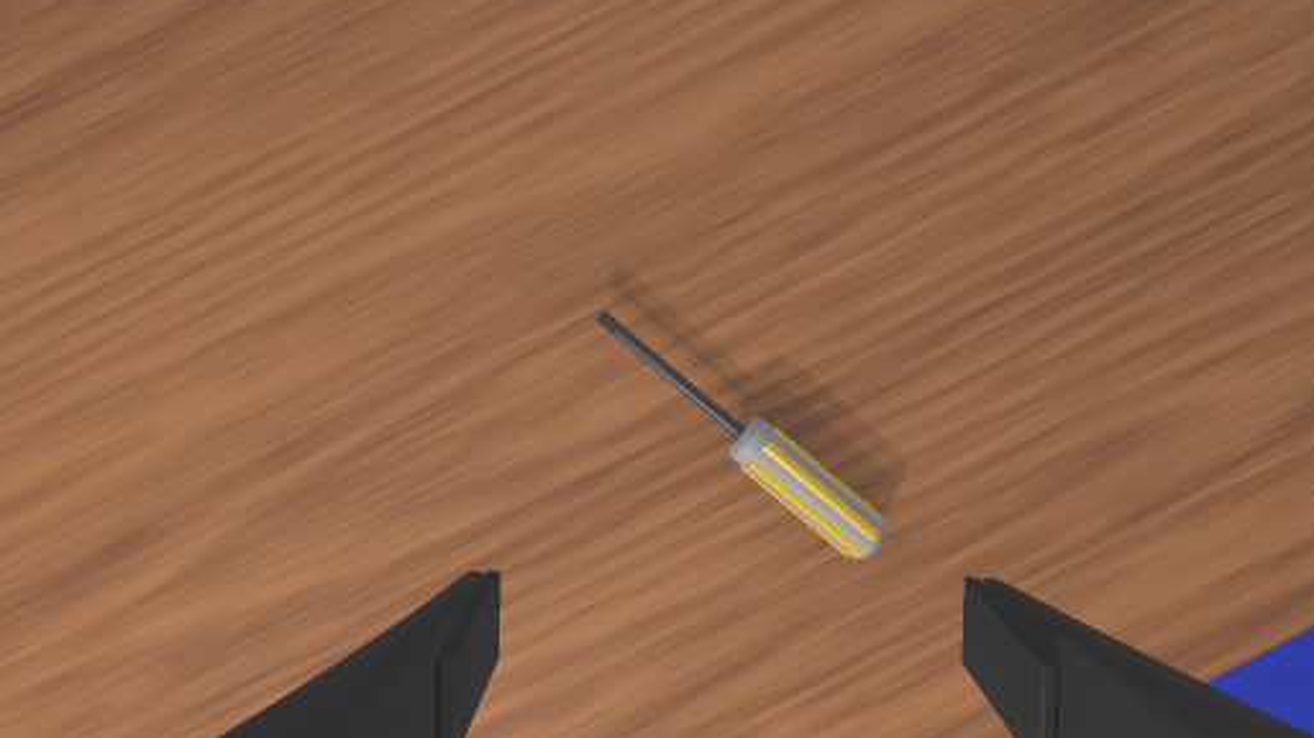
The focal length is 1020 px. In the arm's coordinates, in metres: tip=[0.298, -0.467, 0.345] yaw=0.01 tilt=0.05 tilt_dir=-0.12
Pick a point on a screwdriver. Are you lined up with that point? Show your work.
Screwdriver: at (779, 465)
Where the gripper would land: (662, 376)
Error right in the image ≈ 0.051 m
Error up in the image ≈ -0.038 m
Image right, in the arm's axes = (cos(yaw), sin(yaw)) = (cos(0.01), sin(0.01)) = (1.000, 0.010)
Image up, in the arm's axes = (-sin(yaw), cos(yaw)) = (-0.010, 1.000)
Move = error right × image right + error up × image up = 0.051 × (1.000, 0.010) + (-0.038) × (-0.010, 1.000) = (0.051, -0.037) m
New position = tip + move = (0.298, -0.467) + (0.051, -0.037) = (0.349, -0.504) m
Length of the move = √(0.051² + (-0.037)²) = 0.063 m
Lined up (within 0.02 m)? 0.063 ≥ 0.02, so no
